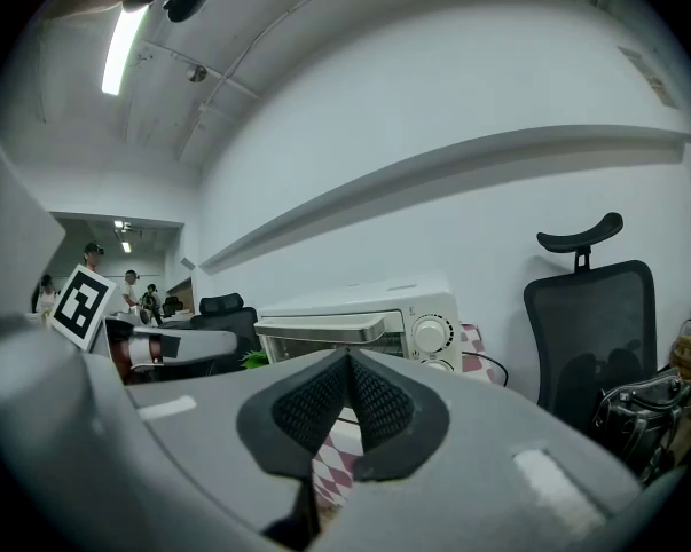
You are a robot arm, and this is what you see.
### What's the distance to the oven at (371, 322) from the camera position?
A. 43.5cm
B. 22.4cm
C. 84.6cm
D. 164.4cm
B.

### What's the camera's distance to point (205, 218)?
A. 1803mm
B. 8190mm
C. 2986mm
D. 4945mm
A.

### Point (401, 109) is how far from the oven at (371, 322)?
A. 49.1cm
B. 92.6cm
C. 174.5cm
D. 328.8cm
B.

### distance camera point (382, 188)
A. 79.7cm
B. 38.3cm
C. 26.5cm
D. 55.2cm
A.

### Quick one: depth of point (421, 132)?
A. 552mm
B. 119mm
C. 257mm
A.

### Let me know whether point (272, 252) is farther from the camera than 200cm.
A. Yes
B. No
B.

